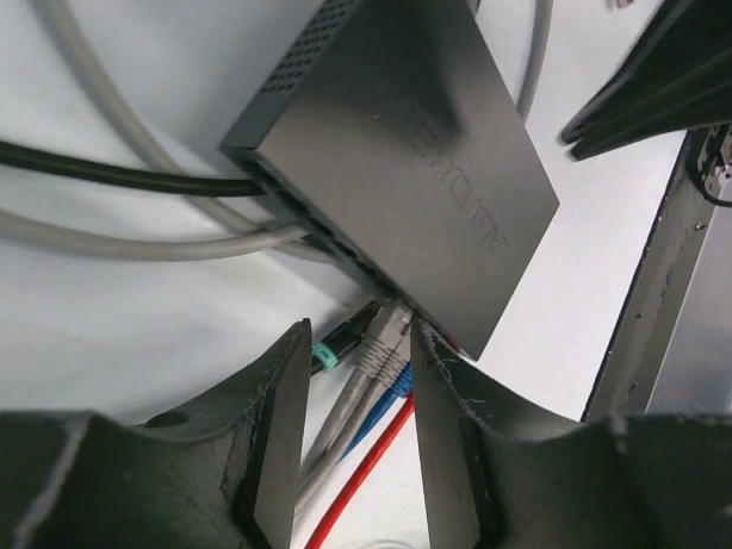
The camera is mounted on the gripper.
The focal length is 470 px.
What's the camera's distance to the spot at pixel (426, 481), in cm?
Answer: 10.9 centimetres or so.
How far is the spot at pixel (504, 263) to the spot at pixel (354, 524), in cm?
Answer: About 15.3 centimetres apart.
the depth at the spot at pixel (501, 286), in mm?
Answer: Maybe 235 millimetres.
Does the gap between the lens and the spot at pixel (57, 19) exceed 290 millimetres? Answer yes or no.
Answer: no
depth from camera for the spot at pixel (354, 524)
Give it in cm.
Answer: Close to 23.5 centimetres.
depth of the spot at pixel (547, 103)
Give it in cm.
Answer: Somewhere near 28.2 centimetres.
